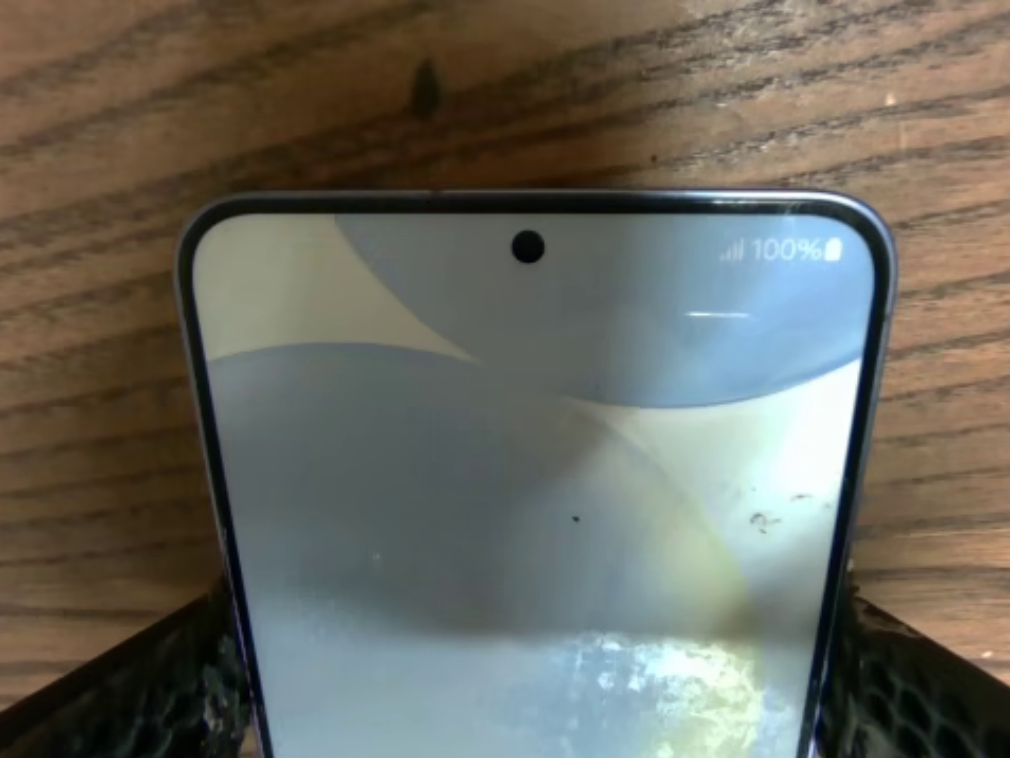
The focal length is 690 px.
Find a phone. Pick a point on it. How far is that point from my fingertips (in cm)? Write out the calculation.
Where the fingertips would meet: pixel (533, 626), depth ≈ 9.5 cm
Phone: pixel (534, 382), depth ≈ 7.7 cm
Ahead = object depth − fingertip depth = 7.7 − 9.5 = -1.8 cm
Right of the fingertips ≈ 0.0 cm
Down from the fingertips ≈ -3.4 cm
Distance = √(ahead² + right² + down²) = √((-1.8)² + 0.0² + (-3.4)²) = 3.8 cm
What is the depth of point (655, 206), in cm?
7.1
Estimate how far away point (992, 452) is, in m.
0.087
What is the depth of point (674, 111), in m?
0.075
